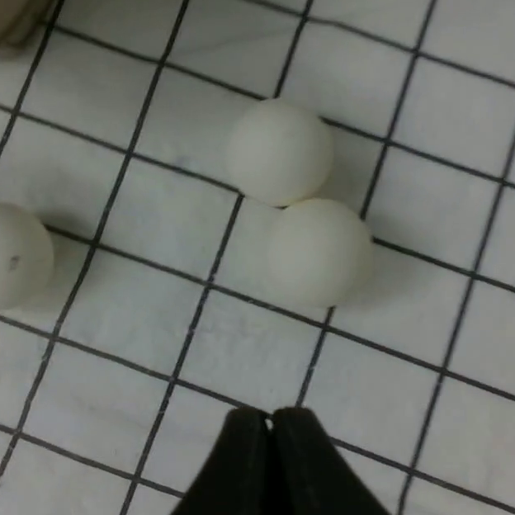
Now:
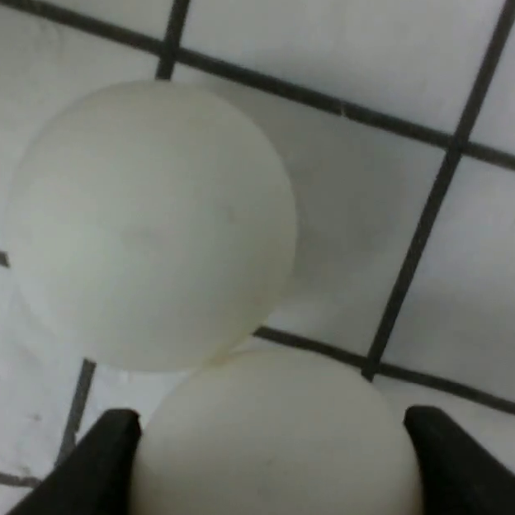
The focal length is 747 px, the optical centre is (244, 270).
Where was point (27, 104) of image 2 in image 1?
[216, 117]
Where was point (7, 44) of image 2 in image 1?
[212, 95]
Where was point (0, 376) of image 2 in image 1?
[188, 231]
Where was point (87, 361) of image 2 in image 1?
[227, 226]
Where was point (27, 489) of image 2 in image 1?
[192, 287]
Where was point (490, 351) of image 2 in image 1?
[404, 229]
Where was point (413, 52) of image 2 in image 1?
[368, 105]
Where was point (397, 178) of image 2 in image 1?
[362, 153]
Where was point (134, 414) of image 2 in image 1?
on the gripper
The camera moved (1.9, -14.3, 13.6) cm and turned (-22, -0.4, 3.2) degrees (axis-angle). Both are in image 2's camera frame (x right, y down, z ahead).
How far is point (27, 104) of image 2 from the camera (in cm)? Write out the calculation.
Match in image 1: (216, 117)
Lens distortion: small
Corrected for the turn = (216, 117) rotated by (22, 0.4, -3.2) degrees = (198, -223)
Disparity in y = -223 - 104 = -327 px
Pixels from centre = -223 - 270 = -493 px
Depth = (focal length * move down - pixels from centre * move ahead) / disparity = (747 * (-14.3) - (-493) * 13.6) / (-327) = (-10682.1 - (-6704.8)) / (-327) = -3977.3 / (-327) = 12.2 cm
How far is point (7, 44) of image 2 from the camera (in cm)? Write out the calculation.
Match in image 1: (212, 95)
Lens distortion: small
Corrected for the turn = (212, 95) rotated by (22, 0.4, -3.2) degrees = (191, -254)
Disparity in y = -254 - 44 = -298 px
Pixels from centre = -254 - 270 = -524 px
Depth = (focal length * move down - pixels from centre * move ahead) / disparity = (747 * (-14.3) - (-524) * 13.6) / (-298) = (-10682.1 - (-7126.4)) / (-298) = -3555.7 / (-298) = 11.9 cm
